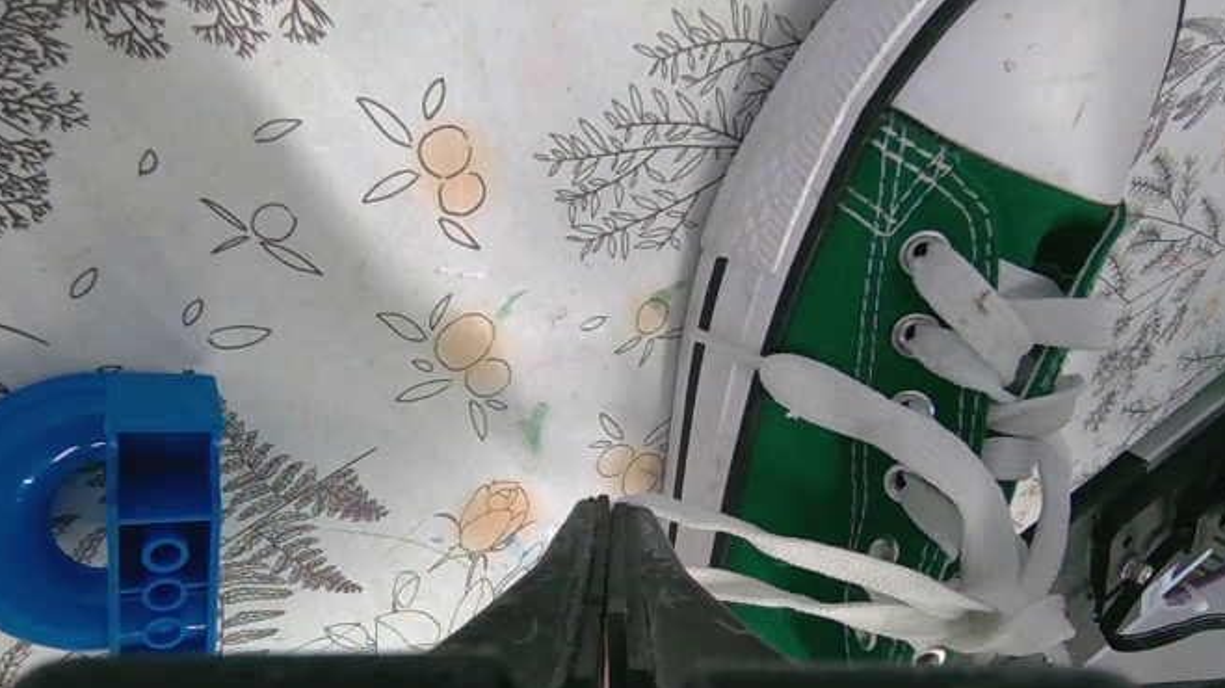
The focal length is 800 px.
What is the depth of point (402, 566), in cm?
17.8
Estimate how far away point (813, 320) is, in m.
0.17
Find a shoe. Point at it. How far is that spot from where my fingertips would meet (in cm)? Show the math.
Where the fingertips would meet: at (618, 524), depth ≈ 14.9 cm
Shoe: at (919, 211), depth ≈ 15.4 cm
Ahead = object depth − fingertip depth = 15.4 − 14.9 = 0.5 cm
Right of the fingertips ≈ 5.8 cm
Down from the fingertips ≈ -6.0 cm
Distance = √(ahead² + right² + down²) = √(0.5² + 5.8² + (-6.0)²) = 8.4 cm
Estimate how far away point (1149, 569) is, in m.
0.36
